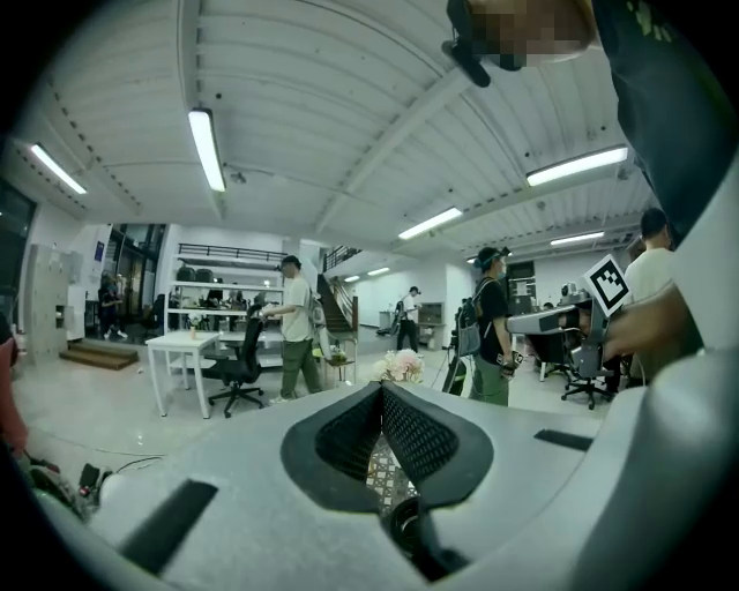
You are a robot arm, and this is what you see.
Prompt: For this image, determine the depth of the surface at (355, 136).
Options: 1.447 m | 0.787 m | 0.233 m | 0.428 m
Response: 1.447 m

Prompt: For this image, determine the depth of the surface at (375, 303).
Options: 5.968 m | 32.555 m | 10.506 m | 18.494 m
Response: 5.968 m

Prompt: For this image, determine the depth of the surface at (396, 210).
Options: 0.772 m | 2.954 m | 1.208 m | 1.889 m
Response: 2.954 m

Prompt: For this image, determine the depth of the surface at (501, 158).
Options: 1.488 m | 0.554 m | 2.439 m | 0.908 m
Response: 1.488 m

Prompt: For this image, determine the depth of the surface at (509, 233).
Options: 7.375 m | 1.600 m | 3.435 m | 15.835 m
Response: 3.435 m

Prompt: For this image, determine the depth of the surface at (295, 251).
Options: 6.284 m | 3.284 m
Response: 3.284 m

